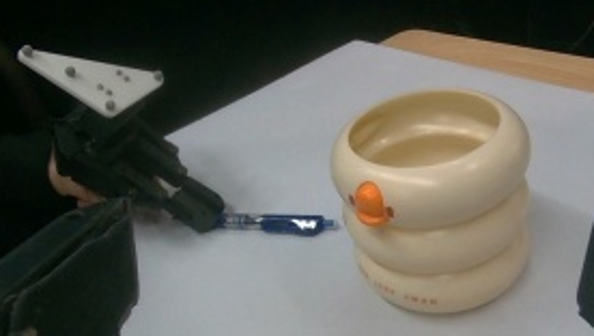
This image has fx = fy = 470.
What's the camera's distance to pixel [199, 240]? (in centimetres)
About 38.4 centimetres
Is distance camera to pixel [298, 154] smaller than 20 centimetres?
Nope
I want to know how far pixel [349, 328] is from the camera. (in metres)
About 0.270 metres
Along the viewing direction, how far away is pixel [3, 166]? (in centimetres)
About 39.0 centimetres
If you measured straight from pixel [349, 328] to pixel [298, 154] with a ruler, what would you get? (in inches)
About 8.4 inches
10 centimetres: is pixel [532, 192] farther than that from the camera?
Yep
